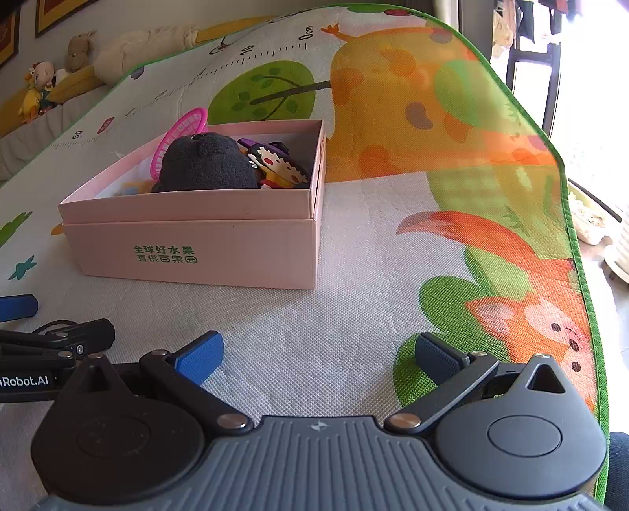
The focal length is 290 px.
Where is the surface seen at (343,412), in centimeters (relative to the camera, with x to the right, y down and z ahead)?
(1.2, 7.0, 12.5)

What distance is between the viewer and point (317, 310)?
0.575 ft

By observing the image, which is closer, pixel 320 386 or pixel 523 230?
pixel 320 386

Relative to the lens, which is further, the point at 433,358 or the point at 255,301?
the point at 255,301

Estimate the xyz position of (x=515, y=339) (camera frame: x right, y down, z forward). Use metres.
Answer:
(0.126, 0.048, 0.153)

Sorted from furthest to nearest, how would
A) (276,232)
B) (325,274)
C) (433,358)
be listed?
1. (325,274)
2. (276,232)
3. (433,358)

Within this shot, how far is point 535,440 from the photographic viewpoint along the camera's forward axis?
0.040 meters

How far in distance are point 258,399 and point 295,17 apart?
1.971 ft

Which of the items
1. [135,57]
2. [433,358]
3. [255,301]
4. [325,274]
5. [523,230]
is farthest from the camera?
[135,57]

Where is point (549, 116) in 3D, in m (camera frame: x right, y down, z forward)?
(2.012, -1.281, 1.705)

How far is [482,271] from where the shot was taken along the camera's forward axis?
0.205 metres

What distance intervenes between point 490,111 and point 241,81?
1.176 ft

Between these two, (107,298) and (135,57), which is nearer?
(107,298)

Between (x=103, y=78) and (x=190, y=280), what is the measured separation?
1.065 m

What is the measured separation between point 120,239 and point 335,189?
0.722 feet

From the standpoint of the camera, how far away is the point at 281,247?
6.50 inches

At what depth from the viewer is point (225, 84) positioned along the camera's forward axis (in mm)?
364

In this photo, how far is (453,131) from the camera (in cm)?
32.0

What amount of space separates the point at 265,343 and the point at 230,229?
66 millimetres

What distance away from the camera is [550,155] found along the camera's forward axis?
30.2 centimetres

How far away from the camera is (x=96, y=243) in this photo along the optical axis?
0.172m

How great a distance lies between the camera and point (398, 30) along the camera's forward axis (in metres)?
0.321

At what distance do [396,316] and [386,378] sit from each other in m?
0.044
